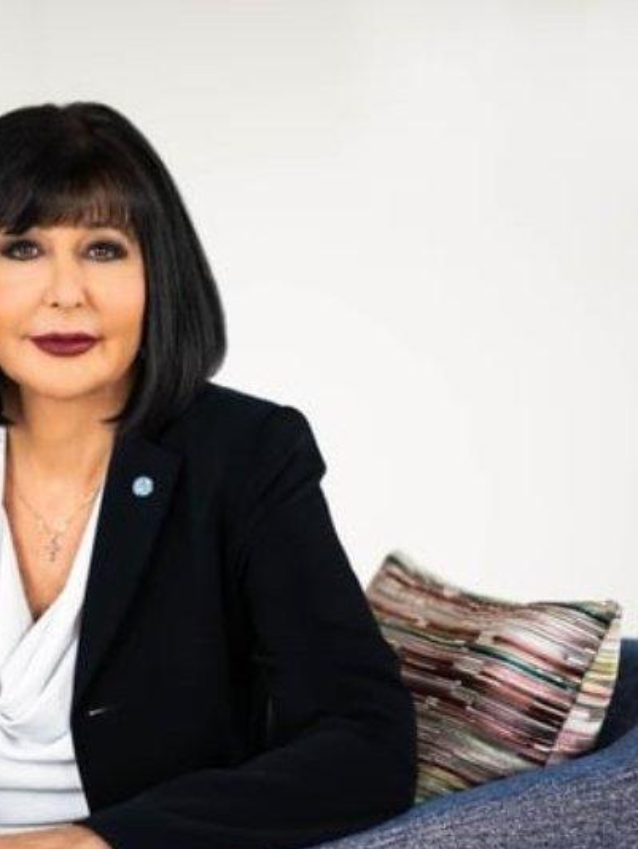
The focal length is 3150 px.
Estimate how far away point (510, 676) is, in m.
2.418
